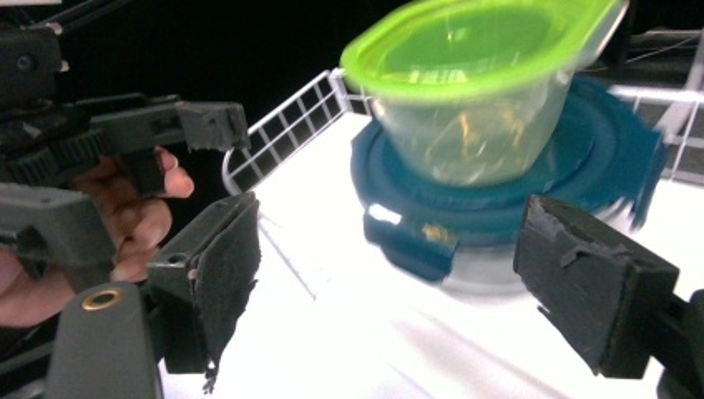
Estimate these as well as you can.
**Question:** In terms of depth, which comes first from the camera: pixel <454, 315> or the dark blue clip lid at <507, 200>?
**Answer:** dark blue clip lid at <507, 200>

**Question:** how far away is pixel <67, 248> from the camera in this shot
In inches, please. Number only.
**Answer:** 4.4

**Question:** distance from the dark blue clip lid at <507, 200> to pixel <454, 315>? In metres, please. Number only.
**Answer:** 0.267

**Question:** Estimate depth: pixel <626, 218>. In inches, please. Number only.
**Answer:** 5.8

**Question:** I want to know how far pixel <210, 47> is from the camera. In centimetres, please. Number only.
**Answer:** 111.6

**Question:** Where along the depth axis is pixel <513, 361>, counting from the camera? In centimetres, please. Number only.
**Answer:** 34.2

